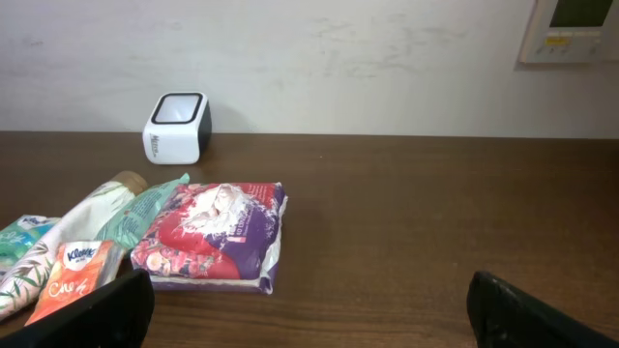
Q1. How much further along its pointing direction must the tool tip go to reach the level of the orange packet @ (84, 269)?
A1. 13.4 cm or so.

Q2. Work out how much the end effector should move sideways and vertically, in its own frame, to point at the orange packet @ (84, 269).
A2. It's 19.1 cm left and 11.4 cm down in the gripper's frame.

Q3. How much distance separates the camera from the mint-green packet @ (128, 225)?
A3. 30.7 cm, roughly.

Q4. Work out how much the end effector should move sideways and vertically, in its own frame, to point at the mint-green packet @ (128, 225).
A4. It's 17.7 cm left and 10.4 cm down.

